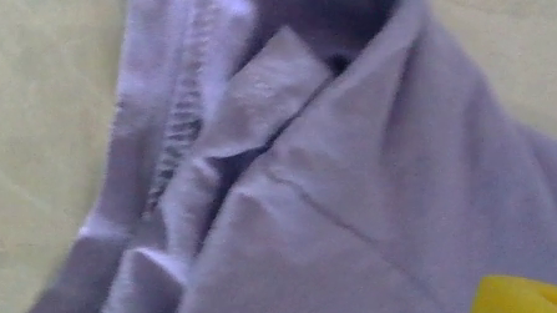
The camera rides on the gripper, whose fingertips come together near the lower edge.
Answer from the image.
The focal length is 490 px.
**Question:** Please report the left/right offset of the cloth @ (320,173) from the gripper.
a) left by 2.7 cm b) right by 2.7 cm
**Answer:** b) right by 2.7 cm

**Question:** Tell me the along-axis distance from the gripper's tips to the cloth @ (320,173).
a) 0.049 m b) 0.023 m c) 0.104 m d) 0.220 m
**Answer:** a) 0.049 m

